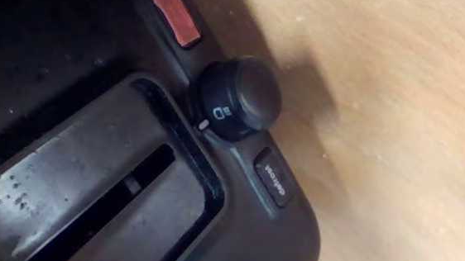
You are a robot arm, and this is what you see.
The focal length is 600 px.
Q: Am I right that the knob is wider than 5 centimeters? Reply YES or NO.
A: NO
